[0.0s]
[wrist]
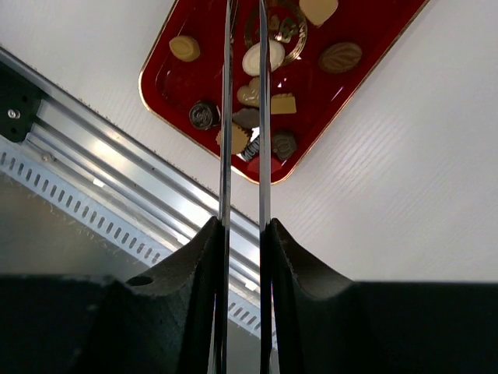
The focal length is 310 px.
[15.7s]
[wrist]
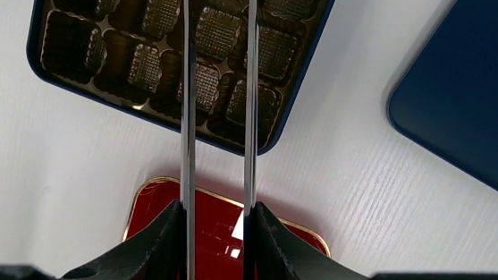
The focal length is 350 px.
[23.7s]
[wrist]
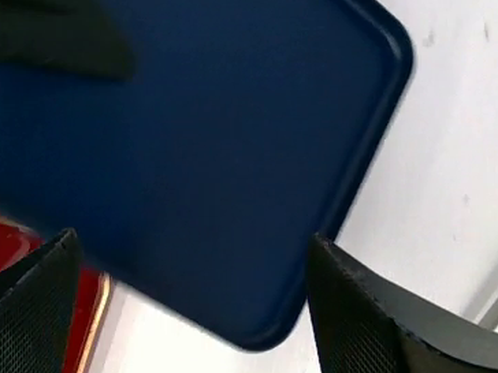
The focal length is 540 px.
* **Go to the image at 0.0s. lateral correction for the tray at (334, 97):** 7.9 cm to the right.
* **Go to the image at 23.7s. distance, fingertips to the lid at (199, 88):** 11.4 cm.
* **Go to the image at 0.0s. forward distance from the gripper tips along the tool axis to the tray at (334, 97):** 15.7 cm.
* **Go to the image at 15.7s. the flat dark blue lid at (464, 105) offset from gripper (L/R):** 17.5 cm to the right.
